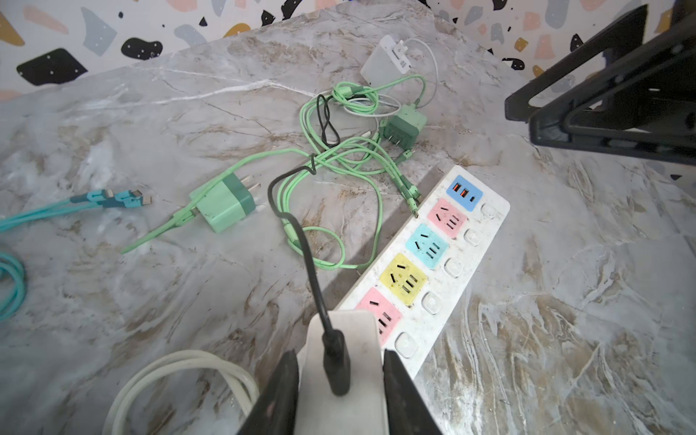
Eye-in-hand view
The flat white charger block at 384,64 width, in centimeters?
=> 5.5cm.
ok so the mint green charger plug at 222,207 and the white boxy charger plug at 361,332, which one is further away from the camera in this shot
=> The mint green charger plug.
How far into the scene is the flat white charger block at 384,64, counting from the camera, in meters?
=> 0.330m.
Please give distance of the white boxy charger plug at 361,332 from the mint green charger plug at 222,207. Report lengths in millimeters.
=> 180mm.
